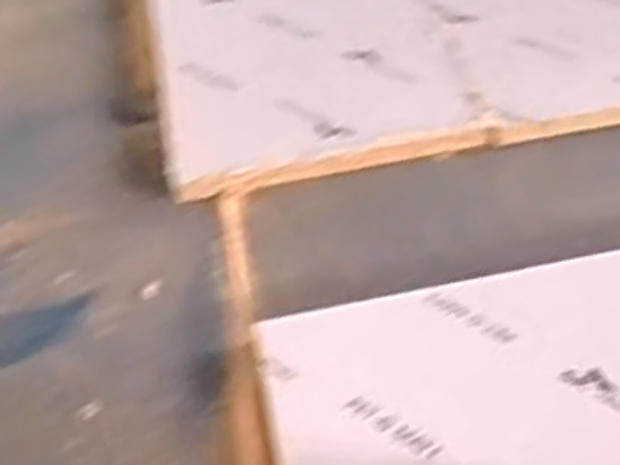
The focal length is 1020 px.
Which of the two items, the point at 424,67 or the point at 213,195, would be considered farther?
the point at 424,67

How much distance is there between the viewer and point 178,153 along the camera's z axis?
2.727 feet

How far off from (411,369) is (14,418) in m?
0.26

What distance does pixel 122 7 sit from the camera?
3.397 feet

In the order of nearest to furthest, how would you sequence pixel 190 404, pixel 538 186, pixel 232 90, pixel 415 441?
pixel 415 441, pixel 190 404, pixel 538 186, pixel 232 90

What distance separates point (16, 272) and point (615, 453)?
17.37 inches

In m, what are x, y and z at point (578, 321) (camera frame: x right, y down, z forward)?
(0.173, 0.058, 0.649)

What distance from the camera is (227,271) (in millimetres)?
748

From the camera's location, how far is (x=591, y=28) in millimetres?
919

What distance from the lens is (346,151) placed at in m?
0.81

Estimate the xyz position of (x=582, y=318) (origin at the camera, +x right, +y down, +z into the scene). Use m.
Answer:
(0.176, 0.056, 0.651)

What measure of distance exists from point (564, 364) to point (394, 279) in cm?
16.4

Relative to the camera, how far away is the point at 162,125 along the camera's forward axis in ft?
2.83

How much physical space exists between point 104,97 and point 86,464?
0.39 metres

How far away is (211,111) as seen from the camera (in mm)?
865

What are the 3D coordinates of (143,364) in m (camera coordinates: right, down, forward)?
(-0.110, 0.087, 0.688)

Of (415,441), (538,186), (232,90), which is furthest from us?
(232,90)

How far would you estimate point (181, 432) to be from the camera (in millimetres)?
645

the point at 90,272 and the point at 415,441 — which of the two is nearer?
the point at 415,441

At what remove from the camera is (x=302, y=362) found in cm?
66.2

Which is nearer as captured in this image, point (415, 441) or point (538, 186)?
point (415, 441)

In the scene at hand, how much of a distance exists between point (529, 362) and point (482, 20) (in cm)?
41.5

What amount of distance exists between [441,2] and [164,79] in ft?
0.90
